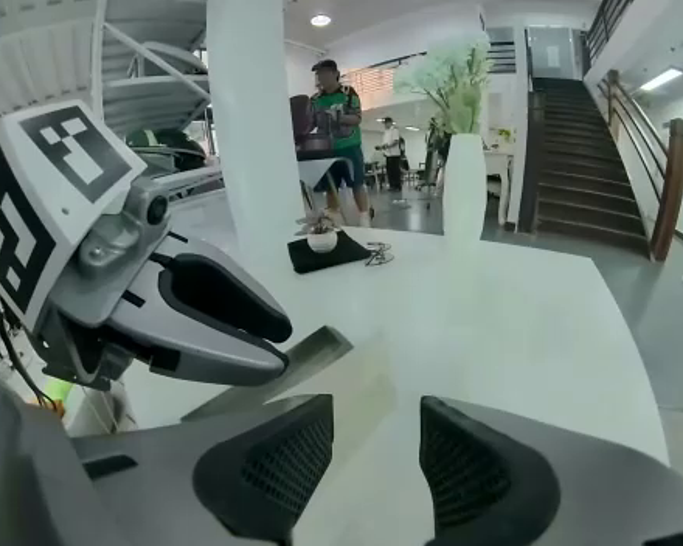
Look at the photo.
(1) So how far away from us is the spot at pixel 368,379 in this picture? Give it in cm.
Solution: Its depth is about 20 centimetres.
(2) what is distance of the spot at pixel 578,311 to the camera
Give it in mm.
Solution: Around 207 millimetres.
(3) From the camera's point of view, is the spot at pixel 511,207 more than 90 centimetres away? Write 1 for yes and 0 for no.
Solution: 1
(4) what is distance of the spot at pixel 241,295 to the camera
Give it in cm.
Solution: The spot at pixel 241,295 sits about 16 centimetres away.
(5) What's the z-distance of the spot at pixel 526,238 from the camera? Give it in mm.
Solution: Around 1723 millimetres.
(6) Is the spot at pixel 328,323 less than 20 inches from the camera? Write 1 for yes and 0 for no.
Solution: 1
